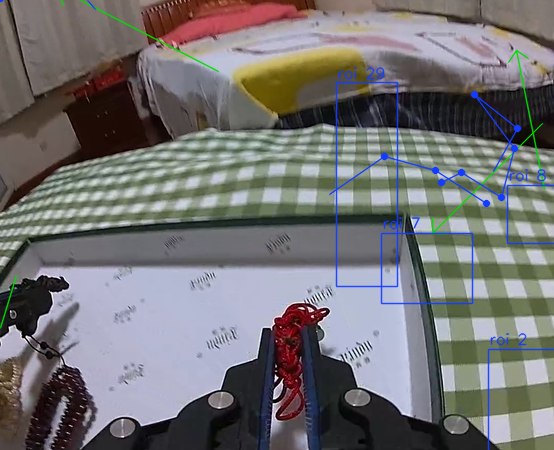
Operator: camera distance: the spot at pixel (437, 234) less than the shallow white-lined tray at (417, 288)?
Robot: No.
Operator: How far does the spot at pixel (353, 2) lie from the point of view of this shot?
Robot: The spot at pixel (353, 2) sits about 1882 millimeters away.
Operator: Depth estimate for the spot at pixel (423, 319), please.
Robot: Around 124 millimeters.
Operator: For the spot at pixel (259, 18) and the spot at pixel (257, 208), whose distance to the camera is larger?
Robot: It would be the spot at pixel (259, 18).
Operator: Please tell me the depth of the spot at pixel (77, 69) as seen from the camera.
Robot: 1744 millimeters.
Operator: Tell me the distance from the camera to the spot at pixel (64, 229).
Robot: Close to 308 millimeters.
